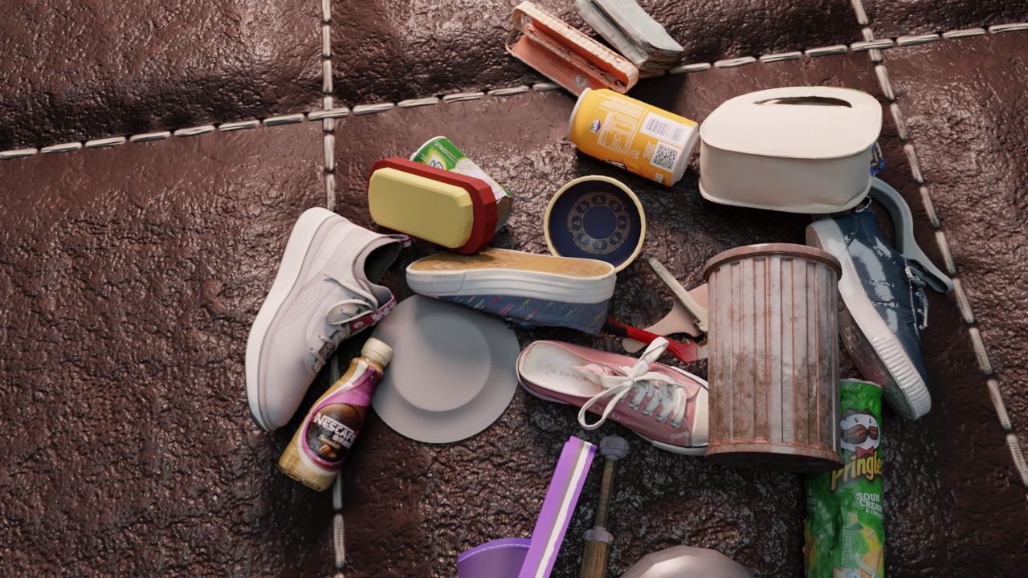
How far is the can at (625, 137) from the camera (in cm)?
87.4
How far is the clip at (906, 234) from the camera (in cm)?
83.9
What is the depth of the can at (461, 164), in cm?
86.9
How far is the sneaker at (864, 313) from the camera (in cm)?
76.8
